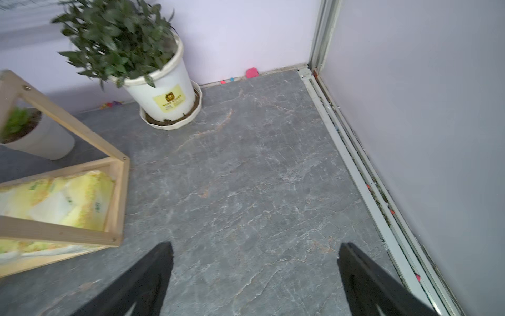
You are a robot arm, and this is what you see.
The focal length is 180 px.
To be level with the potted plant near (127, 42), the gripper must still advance 29cm.
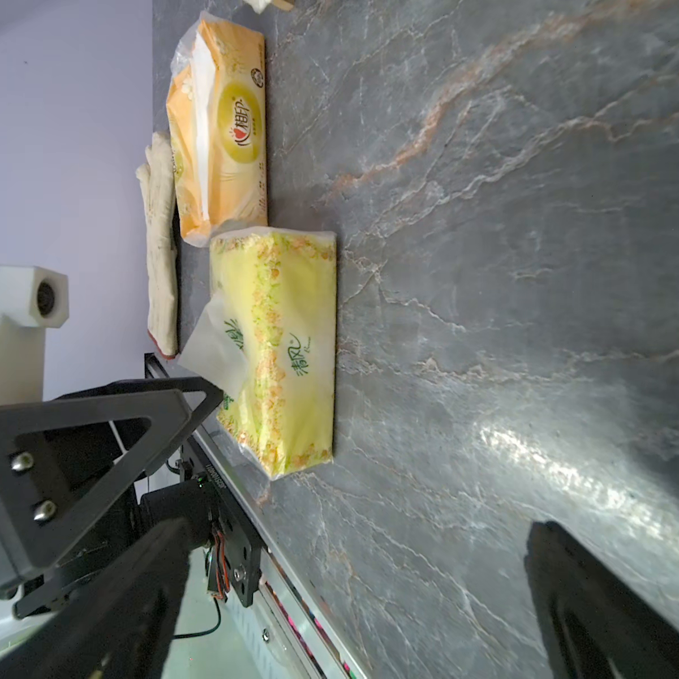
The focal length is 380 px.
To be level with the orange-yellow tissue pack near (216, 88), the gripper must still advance 21cm.
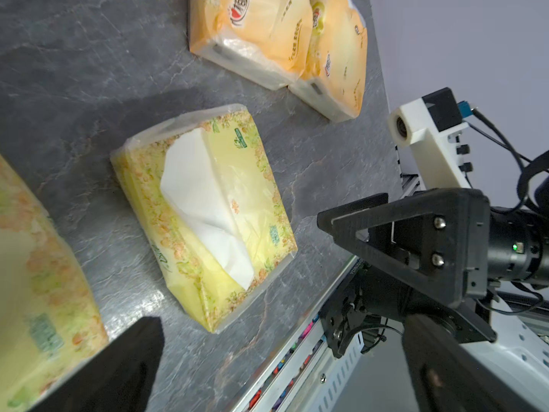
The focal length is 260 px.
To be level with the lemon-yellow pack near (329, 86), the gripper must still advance 23cm.
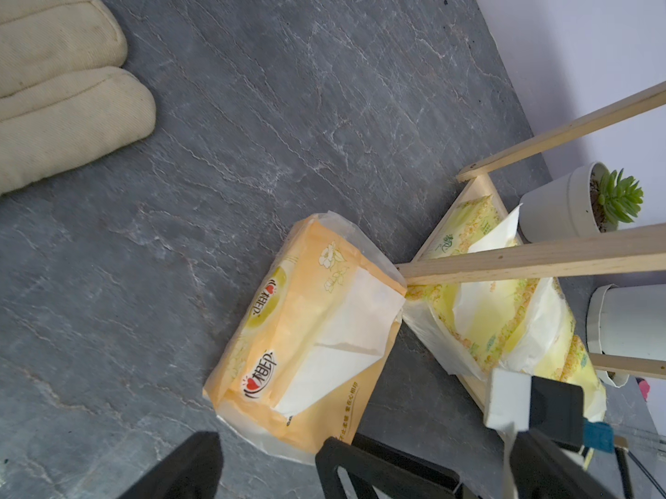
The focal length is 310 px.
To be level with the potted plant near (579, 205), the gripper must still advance 28cm.
